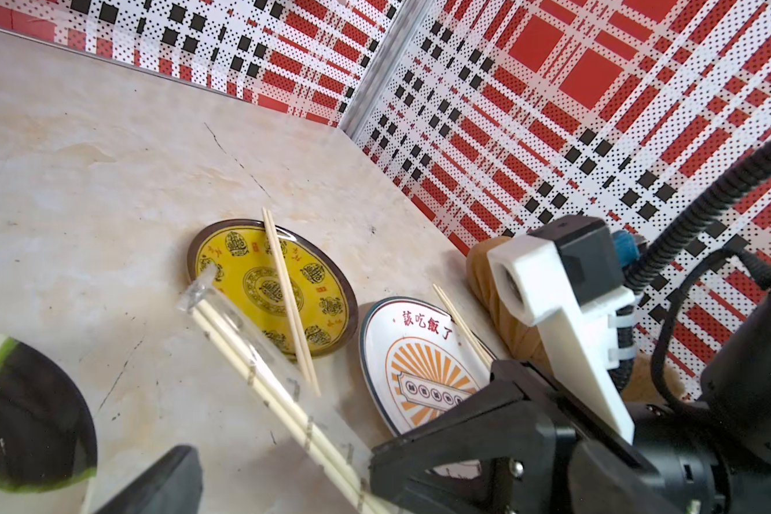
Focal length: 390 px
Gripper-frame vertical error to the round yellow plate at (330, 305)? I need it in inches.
The gripper's vertical error to the round yellow plate at (330, 305), expressed in its own frame, is 5.0 in down.
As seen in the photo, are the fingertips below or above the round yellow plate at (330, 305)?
In the photo, the fingertips are below the round yellow plate at (330, 305).
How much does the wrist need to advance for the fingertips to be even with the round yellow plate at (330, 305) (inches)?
Only counting the approach direction, the round yellow plate at (330, 305) is forward of the fingertip plane by 9.4 in.
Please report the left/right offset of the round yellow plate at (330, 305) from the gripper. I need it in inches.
The side-to-side move that centers the gripper on the round yellow plate at (330, 305) is 1.9 in to the left.
